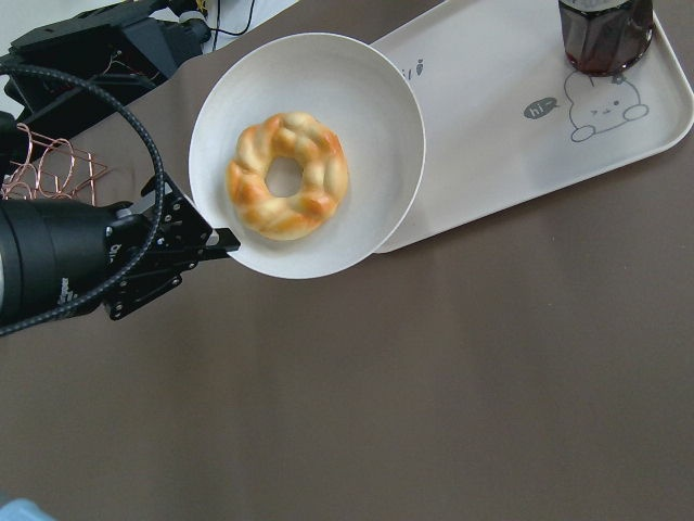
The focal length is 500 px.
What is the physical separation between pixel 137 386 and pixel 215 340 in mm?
145

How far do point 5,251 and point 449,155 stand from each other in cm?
36.8

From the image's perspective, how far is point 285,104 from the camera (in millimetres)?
422

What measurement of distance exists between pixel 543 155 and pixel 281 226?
23.7 cm

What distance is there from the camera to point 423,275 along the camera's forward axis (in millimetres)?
480

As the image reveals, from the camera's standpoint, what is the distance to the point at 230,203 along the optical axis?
41.7cm

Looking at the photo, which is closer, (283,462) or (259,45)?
(283,462)

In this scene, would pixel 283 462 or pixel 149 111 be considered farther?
pixel 149 111

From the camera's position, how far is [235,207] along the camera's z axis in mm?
413

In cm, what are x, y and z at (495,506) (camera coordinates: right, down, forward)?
(12.3, 20.7, 42.0)

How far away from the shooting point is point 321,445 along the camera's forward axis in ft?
1.666

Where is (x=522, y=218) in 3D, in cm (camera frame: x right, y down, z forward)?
(15.3, -3.5, 44.3)

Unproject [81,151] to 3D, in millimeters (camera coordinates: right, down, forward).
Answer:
(-414, -167, 777)

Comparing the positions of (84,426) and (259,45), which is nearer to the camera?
(259,45)

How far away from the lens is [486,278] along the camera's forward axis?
451 mm

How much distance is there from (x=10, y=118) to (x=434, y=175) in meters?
0.344

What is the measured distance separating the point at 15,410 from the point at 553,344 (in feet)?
2.602

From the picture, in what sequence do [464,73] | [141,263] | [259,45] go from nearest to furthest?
[141,263], [464,73], [259,45]

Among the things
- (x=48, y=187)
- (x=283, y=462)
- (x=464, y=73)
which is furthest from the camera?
(x=48, y=187)

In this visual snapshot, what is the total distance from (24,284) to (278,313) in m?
0.317

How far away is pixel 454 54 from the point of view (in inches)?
19.44

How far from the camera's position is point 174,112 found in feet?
2.263

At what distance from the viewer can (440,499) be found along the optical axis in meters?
0.442
